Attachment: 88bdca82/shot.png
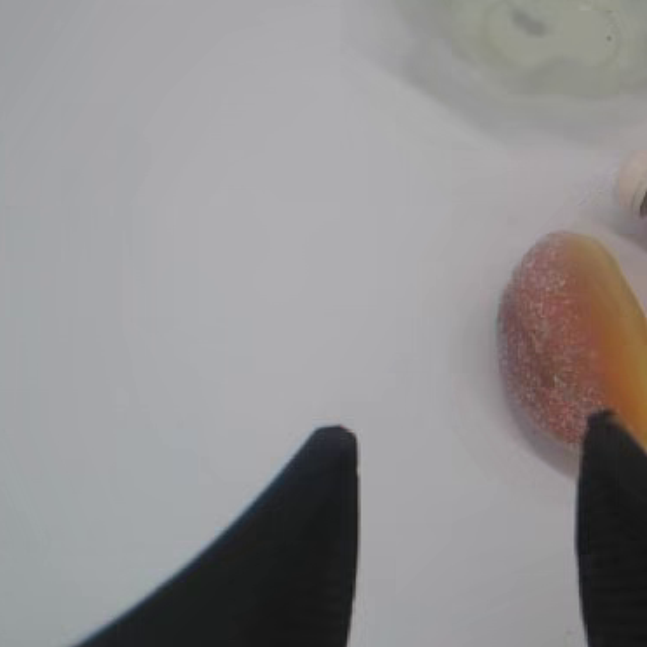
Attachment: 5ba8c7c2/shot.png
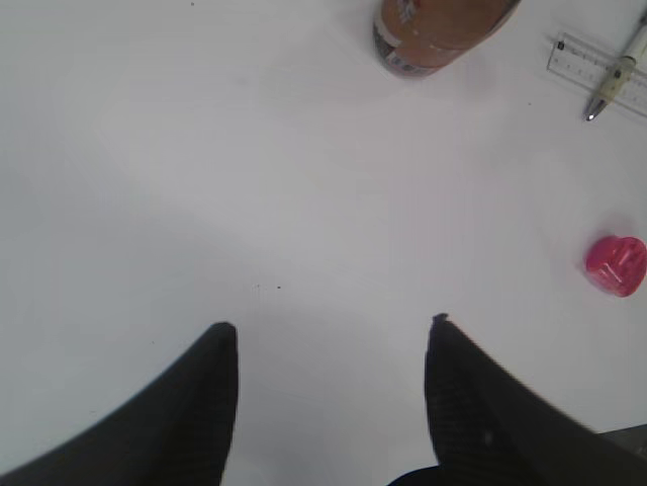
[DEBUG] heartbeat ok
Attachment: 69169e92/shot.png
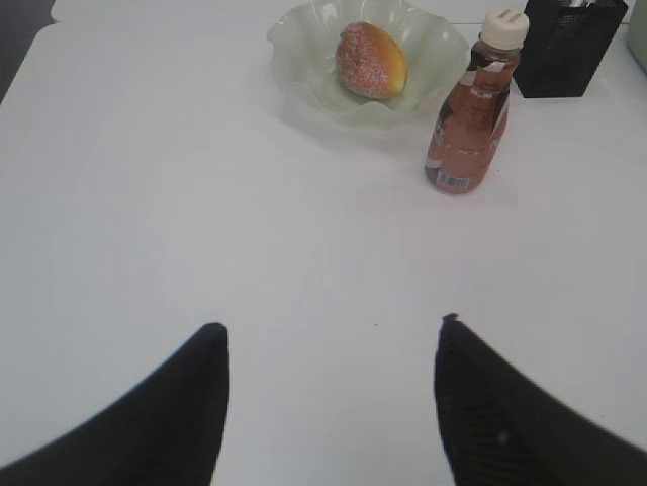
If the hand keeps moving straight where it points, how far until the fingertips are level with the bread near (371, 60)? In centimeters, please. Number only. 42.9
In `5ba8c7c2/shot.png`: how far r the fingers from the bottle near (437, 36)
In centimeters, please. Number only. 20.3
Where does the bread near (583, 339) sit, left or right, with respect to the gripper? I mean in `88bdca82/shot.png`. right
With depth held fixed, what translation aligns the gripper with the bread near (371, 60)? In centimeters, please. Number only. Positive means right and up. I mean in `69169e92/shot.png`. [+4.3, +4.8]
